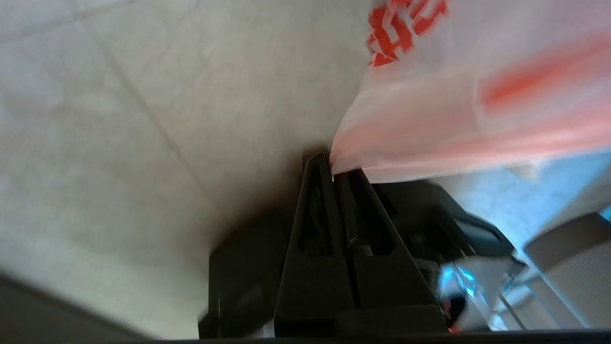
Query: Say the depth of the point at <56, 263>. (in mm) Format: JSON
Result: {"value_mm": 523}
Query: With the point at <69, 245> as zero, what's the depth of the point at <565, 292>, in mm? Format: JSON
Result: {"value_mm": 408}
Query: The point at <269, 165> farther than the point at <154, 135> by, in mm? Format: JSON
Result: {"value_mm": 92}
